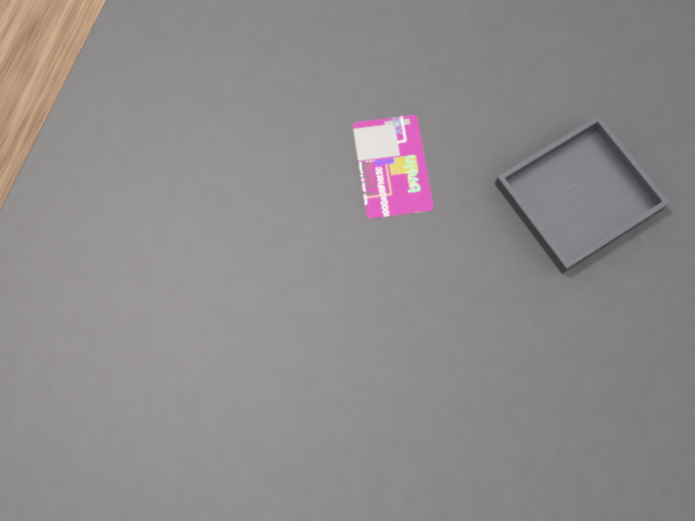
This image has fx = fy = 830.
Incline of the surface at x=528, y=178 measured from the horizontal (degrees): 0
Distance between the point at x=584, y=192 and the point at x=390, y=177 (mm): 156
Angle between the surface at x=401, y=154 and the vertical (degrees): 90
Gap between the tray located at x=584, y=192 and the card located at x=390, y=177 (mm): 52
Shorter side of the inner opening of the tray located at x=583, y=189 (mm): 83
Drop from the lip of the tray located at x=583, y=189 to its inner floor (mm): 11
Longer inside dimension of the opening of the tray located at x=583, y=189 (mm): 93
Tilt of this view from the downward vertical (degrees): 18
